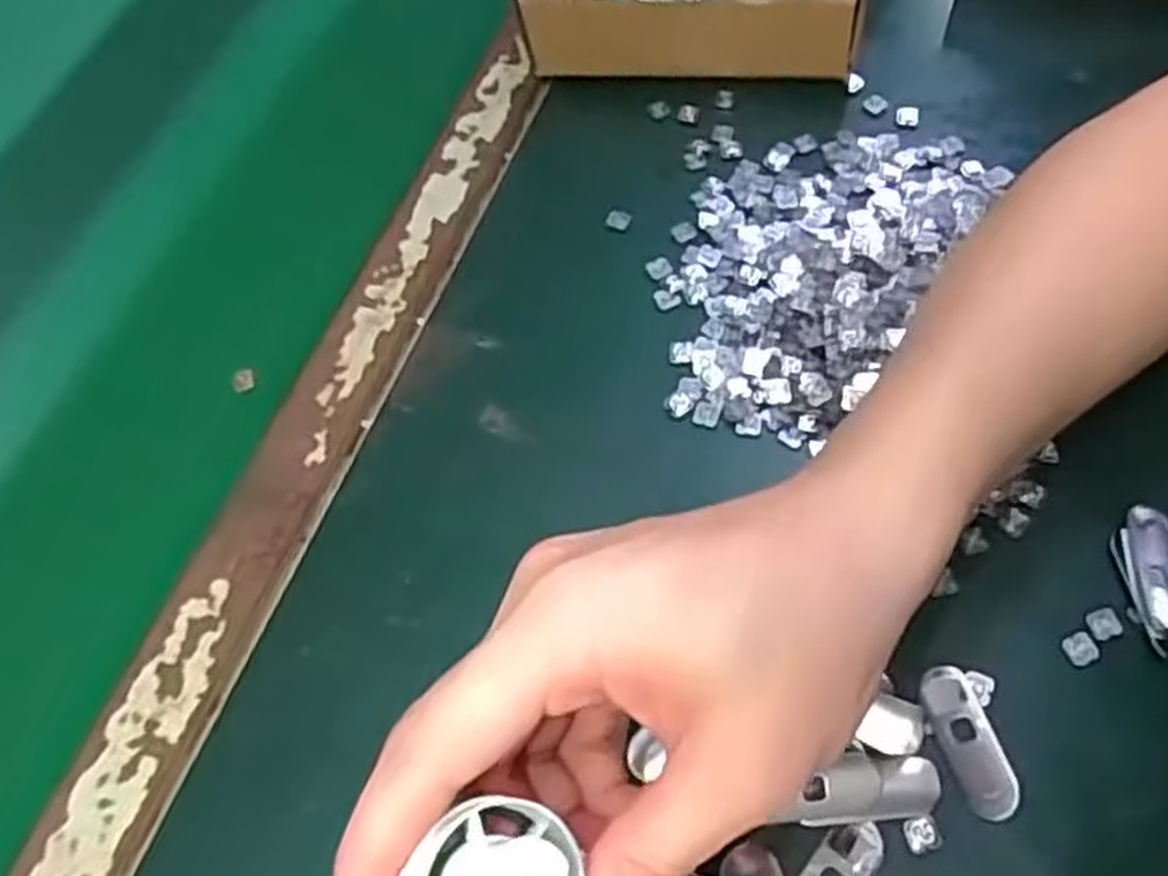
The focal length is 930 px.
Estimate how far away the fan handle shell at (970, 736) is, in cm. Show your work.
Edge pixels: (944, 666), (996, 824)
Actual size ≈ 5.6 cm
Apparent size = √((996 − 944)² + (824 − 666)²) = 166 px
Depth = focal length × actual size ÷ apparent size = 930 × 5.6 ÷ 166 = 31.4 cm
